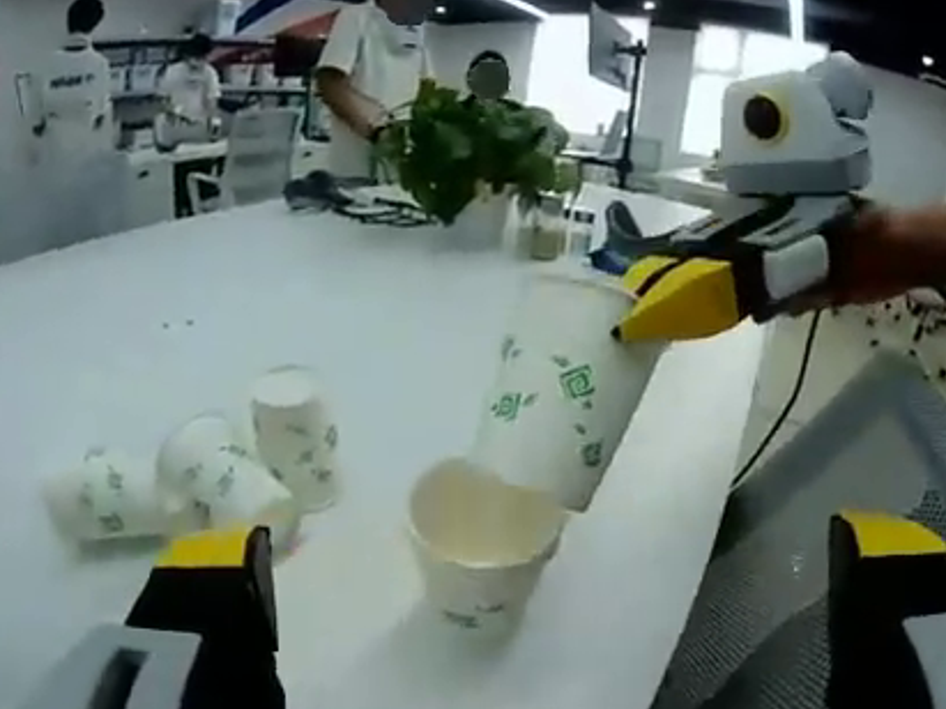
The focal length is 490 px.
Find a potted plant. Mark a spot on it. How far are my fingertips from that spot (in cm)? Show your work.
Where the fingertips would meet: pixel (538, 488), depth ≈ 12.4 cm
Potted plant: pixel (468, 153), depth ≈ 80.4 cm
Forward = object depth − fingertip depth = 80.4 − 12.4 = 68.0 cm
Right of the fingertips ≈ -13.3 cm
Down from the fingertips ≈ -30.4 cm
Straight-line distance = √(forward² + right² + down²) = √(68.0² + (-13.3)² + (-30.4)²) = 75.7 cm
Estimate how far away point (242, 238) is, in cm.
82.9
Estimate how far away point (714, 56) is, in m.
5.093
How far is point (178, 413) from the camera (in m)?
0.337
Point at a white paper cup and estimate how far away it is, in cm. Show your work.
Pixel: (569, 387)
Edge pixels: (521, 484), (611, 280)
Apparent span = √((611 − 521)² + (484 − 280)²) = 223 px
Real span ≈ 8.4 cm
Depth = focal length × real span / apparent span = 490 × 8.4 / 223 = 18.5 cm
